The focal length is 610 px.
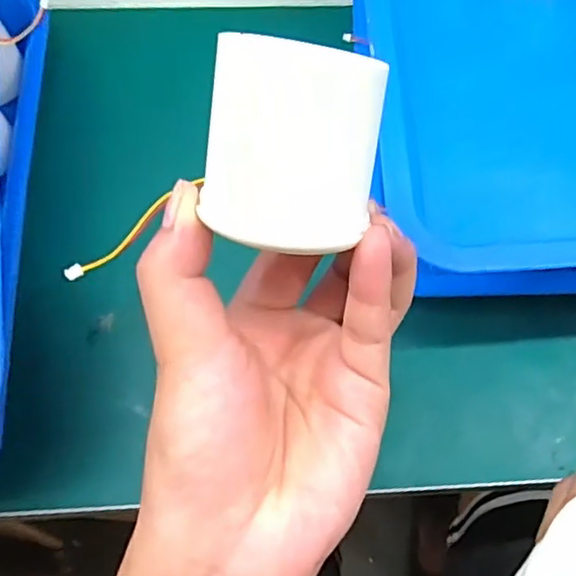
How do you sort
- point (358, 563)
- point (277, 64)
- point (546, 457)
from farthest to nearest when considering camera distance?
point (358, 563), point (546, 457), point (277, 64)

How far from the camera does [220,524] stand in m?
0.193

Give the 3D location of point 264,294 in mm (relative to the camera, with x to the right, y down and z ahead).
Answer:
(-7, 3, 238)

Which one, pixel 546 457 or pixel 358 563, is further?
pixel 358 563

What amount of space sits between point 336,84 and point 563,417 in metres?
0.248

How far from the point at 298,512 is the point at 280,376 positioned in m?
0.053

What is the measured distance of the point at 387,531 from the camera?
3.191ft

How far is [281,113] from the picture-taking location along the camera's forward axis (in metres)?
0.192

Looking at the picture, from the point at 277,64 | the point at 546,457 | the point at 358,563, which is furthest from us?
the point at 358,563

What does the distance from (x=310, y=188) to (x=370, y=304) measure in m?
0.042

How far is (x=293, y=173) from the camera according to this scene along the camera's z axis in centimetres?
19.6

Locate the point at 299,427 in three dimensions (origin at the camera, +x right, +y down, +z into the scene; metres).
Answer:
(0.005, 0.049, 0.218)

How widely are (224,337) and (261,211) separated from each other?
4.1 centimetres

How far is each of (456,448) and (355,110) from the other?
21.7 cm

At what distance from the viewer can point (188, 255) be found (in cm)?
19.8

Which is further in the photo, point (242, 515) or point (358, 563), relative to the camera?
point (358, 563)

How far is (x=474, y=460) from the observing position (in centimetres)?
33.1

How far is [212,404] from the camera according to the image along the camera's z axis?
19.1 centimetres

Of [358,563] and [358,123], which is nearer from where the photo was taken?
[358,123]

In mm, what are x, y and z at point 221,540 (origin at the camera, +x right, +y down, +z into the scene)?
(-19, 78, 194)

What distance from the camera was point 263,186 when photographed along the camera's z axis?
7.64 inches

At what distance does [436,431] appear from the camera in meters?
0.343
